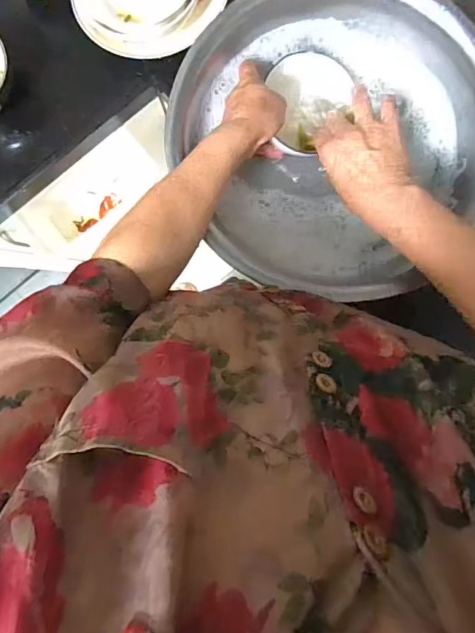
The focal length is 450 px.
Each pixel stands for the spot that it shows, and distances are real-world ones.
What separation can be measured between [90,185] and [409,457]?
24.41 inches

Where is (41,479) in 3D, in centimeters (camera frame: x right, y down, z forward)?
(-8.1, 6.5, 19.3)

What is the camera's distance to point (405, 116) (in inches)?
19.68

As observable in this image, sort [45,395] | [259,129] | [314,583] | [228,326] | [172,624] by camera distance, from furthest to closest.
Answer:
[259,129], [228,326], [45,395], [314,583], [172,624]

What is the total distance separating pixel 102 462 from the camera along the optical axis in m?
0.216

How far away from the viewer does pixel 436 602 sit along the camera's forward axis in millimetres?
202

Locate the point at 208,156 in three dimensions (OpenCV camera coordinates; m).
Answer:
(-0.027, -0.146, 0.389)

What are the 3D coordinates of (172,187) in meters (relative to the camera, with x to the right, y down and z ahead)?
(-0.056, -0.112, 0.371)

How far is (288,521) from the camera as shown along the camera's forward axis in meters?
0.216

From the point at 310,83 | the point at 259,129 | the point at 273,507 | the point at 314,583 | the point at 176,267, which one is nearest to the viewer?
the point at 314,583

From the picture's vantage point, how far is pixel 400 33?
0.486 m

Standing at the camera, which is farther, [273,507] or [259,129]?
[259,129]

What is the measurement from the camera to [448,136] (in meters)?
0.512

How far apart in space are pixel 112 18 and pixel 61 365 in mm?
472

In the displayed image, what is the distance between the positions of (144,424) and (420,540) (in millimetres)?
124

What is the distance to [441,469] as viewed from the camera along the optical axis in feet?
0.811

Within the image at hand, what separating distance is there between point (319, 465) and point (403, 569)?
0.156ft

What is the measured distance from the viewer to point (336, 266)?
0.508 meters

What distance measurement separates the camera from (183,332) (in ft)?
0.926

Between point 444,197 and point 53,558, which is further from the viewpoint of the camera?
point 444,197

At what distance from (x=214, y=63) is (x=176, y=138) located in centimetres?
12.2

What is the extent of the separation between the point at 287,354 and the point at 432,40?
41.1cm

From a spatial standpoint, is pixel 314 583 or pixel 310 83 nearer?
pixel 314 583
